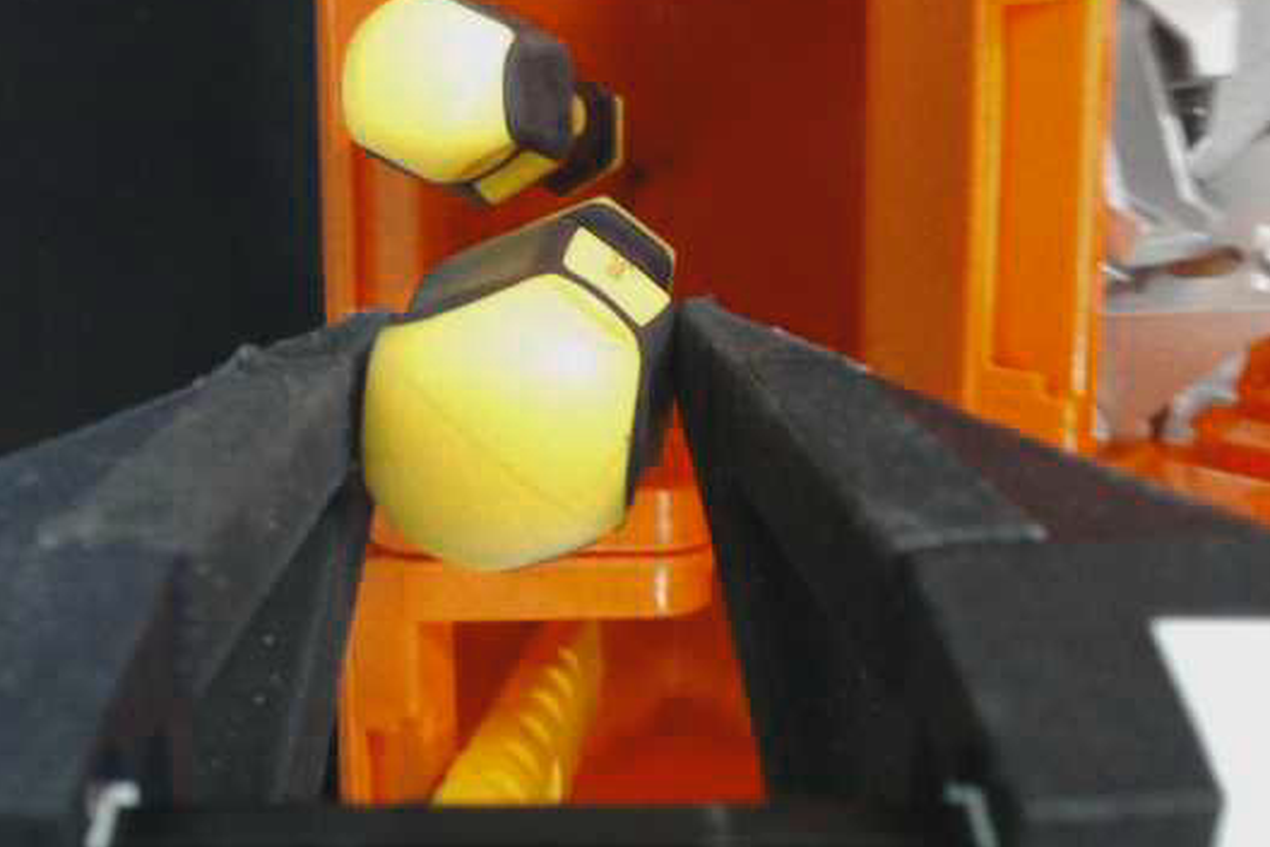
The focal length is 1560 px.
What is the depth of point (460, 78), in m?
0.198
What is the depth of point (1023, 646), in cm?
8.1
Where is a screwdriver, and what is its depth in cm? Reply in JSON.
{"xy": [463, 95], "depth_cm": 19.8}
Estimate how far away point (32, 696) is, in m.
0.076
